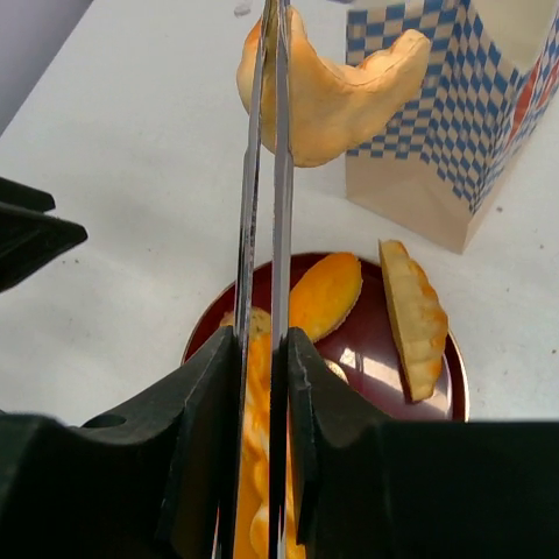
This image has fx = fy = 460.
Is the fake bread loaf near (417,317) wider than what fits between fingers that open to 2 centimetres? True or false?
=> True
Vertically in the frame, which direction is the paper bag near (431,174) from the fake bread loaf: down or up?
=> Up
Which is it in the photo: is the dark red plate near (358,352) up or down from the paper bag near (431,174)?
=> Down
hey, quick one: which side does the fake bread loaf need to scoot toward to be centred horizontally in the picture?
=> Left
